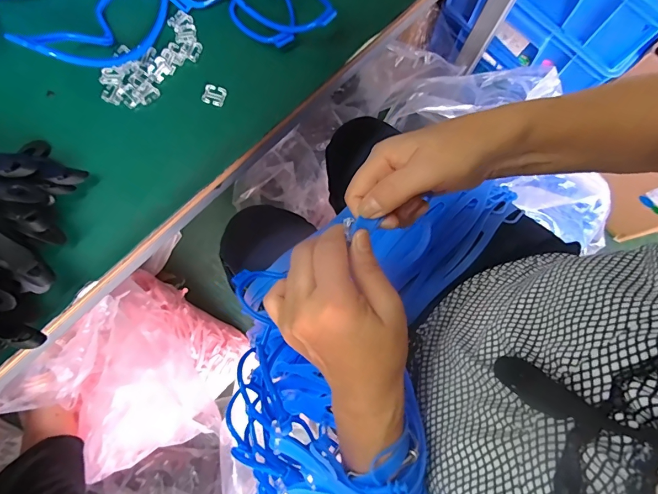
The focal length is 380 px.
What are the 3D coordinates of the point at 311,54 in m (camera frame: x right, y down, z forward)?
(-0.017, -0.179, 0.357)

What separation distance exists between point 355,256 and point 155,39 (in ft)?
0.932

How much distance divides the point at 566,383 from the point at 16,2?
1.827 ft

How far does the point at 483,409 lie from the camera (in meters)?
0.273

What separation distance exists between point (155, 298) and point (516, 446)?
708mm

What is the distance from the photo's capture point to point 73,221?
12.64 inches

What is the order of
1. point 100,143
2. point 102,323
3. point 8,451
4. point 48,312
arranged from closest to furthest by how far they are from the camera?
point 48,312 → point 100,143 → point 102,323 → point 8,451

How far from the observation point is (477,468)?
247 mm

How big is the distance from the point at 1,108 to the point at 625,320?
1.689 feet

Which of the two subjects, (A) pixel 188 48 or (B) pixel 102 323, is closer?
(A) pixel 188 48

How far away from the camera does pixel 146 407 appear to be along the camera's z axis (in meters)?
0.597

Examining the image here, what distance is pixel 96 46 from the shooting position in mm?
346

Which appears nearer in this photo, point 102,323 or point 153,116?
point 153,116

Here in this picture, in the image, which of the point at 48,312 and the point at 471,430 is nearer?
the point at 471,430

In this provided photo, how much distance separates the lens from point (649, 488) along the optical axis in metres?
0.160

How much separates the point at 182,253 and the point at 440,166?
3.042ft

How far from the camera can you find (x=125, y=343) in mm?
672

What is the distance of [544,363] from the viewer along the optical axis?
25.9 centimetres

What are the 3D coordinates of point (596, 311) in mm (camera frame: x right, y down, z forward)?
(177, 43, 252)

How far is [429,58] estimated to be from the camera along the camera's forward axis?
2.694ft

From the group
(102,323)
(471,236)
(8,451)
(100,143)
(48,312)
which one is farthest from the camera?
(8,451)

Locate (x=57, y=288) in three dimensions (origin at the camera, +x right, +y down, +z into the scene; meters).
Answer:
(-0.218, 0.033, 0.306)

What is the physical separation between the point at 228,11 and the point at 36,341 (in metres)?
0.324
